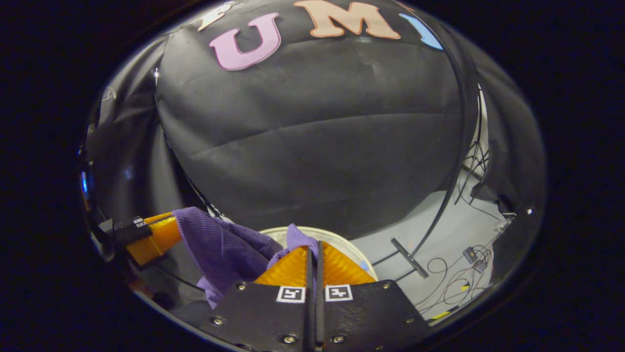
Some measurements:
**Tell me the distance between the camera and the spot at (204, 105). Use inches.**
15.6 in.

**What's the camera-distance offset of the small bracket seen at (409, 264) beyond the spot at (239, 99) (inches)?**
8.9 in.

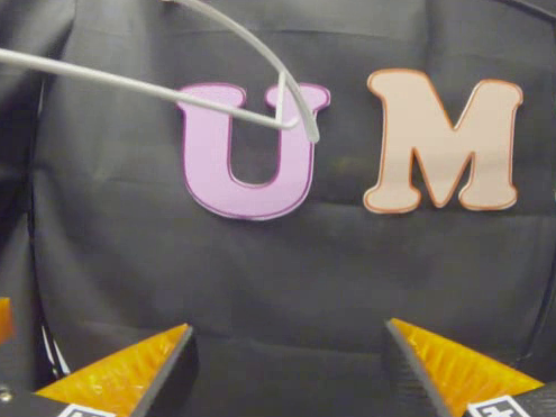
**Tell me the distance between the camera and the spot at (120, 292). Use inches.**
26.3 in.

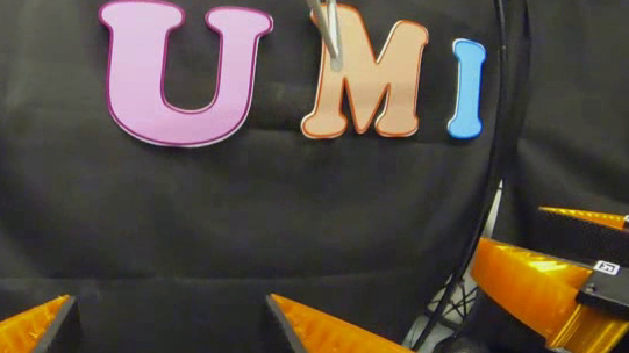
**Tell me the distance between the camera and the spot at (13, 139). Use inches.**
16.4 in.

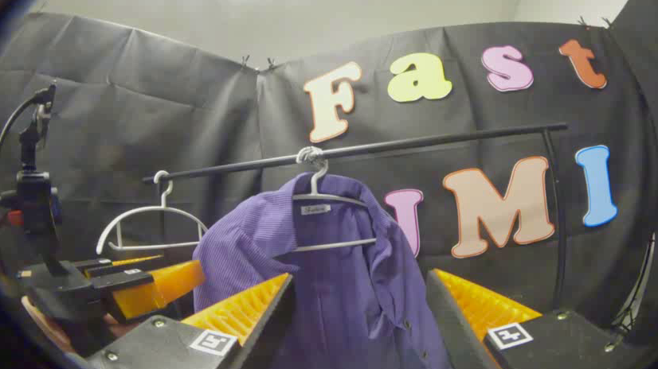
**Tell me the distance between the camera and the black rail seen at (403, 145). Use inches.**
16.5 in.

